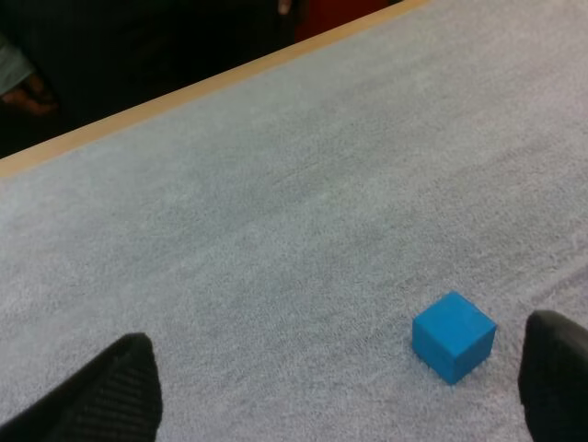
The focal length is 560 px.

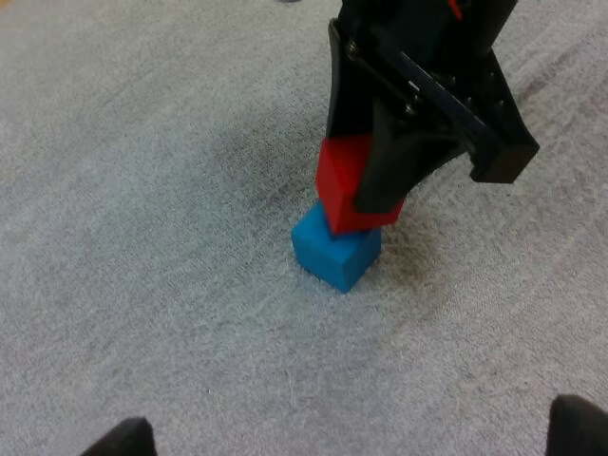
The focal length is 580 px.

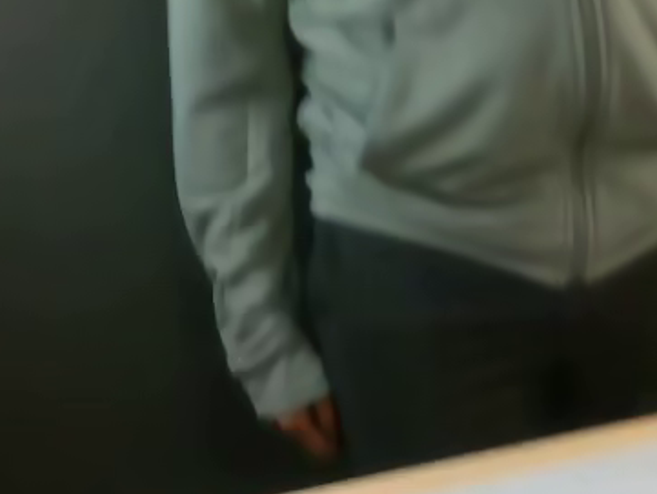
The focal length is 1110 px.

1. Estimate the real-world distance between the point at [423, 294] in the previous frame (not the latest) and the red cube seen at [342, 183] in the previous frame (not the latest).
approx. 105 millimeters
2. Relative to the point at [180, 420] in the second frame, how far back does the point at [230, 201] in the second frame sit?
approx. 75 millimeters
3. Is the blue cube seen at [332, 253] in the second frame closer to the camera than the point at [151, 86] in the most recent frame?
yes
